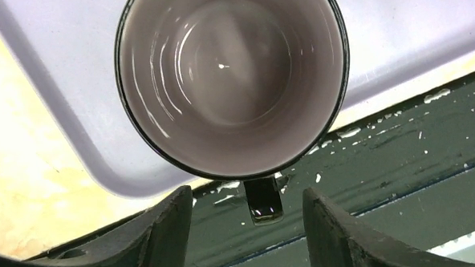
Operator: Suppose you stand behind the camera facing the same way. Which shoulder, right or left, is the lavender tray at [434, 10] closer to?
Robot: right
Operator: Where, left or right, would the lavender tray at [434, 10] be in a left-right mirrored copy of the picture?
Robot: left
